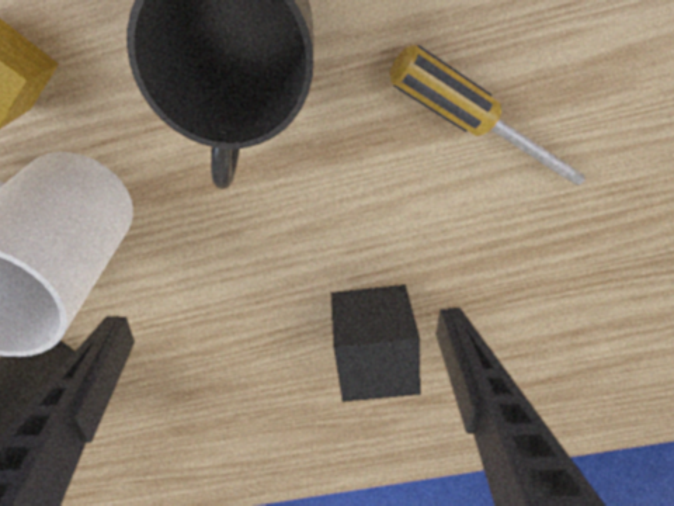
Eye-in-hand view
Of the pair the mug seen at <222, 70> and the cube seen at <375, 343>, the one farther out is the cube.
Of the pair point <186, 322> and the screwdriver seen at <465, 104>, the one farther out is point <186, 322>.
Of the pair point <653, 138> and point <245, 373>, the one farther out is point <245, 373>.
Of the pair point <369, 205> and point <277, 11>, the one farther out is point <369, 205>.
Of the pair point <219, 488> and point <27, 68>, the one farther out is point <219, 488>.
The cube seen at <375, 343> and point <245, 373> sit about 15.6 cm from each other.
